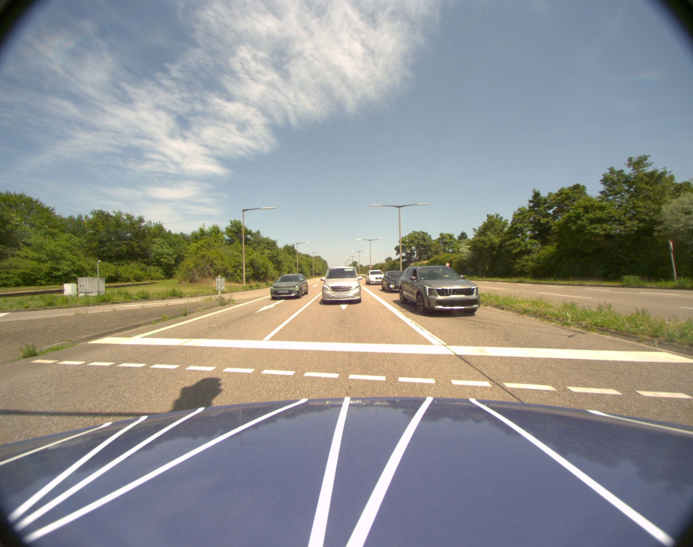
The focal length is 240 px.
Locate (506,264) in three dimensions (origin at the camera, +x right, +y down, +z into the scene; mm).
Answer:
(19892, -1508, 30571)

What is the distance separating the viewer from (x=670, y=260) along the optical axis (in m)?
17.7

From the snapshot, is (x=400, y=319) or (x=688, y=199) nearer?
(x=400, y=319)

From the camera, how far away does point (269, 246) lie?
4876 centimetres

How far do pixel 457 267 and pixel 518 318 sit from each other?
35392mm

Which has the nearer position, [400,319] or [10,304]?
[400,319]

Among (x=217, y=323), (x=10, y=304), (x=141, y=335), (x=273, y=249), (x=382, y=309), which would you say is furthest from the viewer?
(x=273, y=249)

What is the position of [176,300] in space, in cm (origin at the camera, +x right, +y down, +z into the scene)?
(-1252, 175, 1780)

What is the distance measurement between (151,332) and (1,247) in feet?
135

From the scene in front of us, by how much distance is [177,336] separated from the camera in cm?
697

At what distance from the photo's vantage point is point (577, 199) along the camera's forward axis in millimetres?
26184

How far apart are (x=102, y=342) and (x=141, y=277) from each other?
154 feet

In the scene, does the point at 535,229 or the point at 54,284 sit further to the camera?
the point at 54,284

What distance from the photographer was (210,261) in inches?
1245

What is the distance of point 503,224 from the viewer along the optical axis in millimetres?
30952

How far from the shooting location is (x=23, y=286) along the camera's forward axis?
2743 centimetres

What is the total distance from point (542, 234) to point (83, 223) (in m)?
80.9

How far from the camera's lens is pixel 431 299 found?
7805mm

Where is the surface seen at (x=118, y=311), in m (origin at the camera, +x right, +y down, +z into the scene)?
(-11.51, 1.78, 12.23)

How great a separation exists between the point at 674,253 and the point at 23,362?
32.1m

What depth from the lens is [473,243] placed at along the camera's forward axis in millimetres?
33217

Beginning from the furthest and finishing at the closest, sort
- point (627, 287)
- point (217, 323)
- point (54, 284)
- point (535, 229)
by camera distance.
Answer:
1. point (54, 284)
2. point (535, 229)
3. point (627, 287)
4. point (217, 323)

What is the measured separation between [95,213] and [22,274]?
73.9 feet
